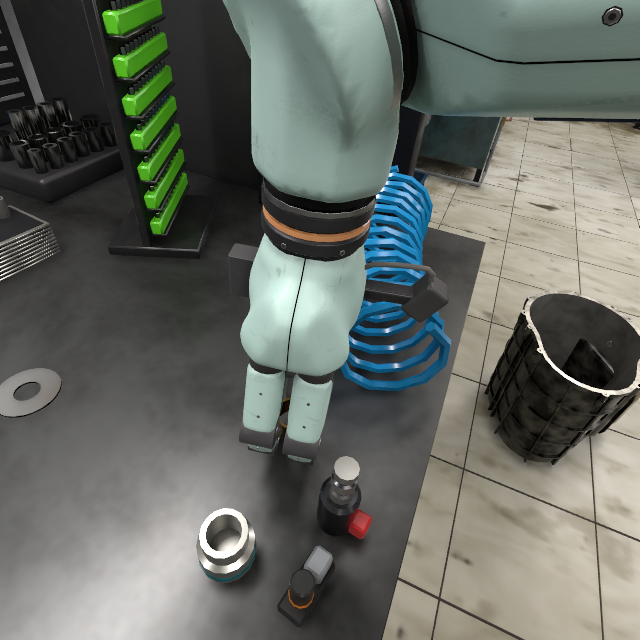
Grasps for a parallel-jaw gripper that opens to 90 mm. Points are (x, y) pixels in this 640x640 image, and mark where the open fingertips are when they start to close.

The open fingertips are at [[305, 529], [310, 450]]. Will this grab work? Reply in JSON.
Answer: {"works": false, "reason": "slips"}

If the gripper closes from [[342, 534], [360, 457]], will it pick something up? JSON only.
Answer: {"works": true}

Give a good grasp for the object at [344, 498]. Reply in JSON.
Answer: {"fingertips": [[313, 526], [379, 470]]}

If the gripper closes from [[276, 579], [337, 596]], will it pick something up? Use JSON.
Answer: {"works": true}

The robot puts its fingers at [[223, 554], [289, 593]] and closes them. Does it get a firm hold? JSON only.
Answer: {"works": false, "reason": "finger_hits_object"}

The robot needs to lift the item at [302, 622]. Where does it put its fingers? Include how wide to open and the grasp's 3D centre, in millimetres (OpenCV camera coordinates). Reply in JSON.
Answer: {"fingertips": [[285, 566], [331, 603]], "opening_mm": 38, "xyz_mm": [-8, 179, 281]}

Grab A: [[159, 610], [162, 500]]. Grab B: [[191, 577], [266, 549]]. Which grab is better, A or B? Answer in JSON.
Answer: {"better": "B", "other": "misses"}

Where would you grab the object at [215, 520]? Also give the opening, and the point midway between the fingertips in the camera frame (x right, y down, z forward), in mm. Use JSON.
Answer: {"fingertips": [[182, 567], [270, 534]], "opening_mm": 62, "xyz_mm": [-65, 163, 293]}

